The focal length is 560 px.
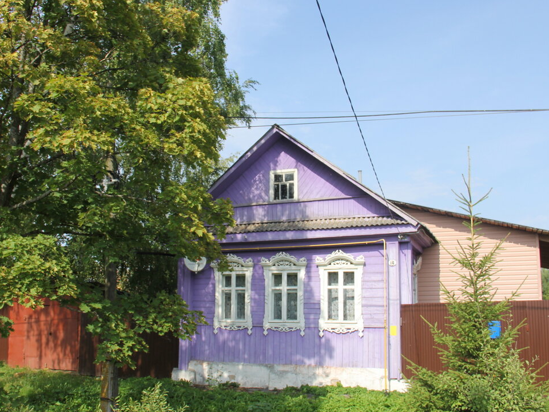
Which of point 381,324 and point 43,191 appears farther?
point 381,324

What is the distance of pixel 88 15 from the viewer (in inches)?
358

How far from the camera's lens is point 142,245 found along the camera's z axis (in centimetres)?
983

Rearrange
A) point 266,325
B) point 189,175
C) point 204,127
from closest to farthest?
point 204,127 < point 266,325 < point 189,175

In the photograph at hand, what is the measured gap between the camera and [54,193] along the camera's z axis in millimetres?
9074

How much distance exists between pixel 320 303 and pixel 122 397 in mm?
4967

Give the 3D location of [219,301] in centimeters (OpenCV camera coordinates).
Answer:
(-142, 249, 1433)

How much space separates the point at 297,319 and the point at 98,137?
7325 millimetres

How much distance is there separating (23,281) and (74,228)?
2.36 meters

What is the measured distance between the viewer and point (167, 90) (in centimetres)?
975

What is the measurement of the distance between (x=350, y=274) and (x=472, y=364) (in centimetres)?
650

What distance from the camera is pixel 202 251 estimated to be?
9.99 meters

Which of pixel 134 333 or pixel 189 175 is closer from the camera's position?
pixel 134 333

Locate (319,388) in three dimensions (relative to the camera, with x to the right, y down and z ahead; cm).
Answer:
(93, 376, 1143)

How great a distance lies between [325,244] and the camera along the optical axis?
13.5m

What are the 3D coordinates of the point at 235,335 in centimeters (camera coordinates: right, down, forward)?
(-99, 328, 1400)

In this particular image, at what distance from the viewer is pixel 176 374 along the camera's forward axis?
14.2 m

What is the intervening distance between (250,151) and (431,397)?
9.02 metres

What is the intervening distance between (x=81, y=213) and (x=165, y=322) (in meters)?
2.33

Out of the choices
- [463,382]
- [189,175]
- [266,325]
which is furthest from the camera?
[189,175]

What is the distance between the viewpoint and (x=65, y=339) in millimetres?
15272

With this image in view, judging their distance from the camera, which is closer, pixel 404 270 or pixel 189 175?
pixel 404 270

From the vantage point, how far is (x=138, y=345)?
9.18 metres
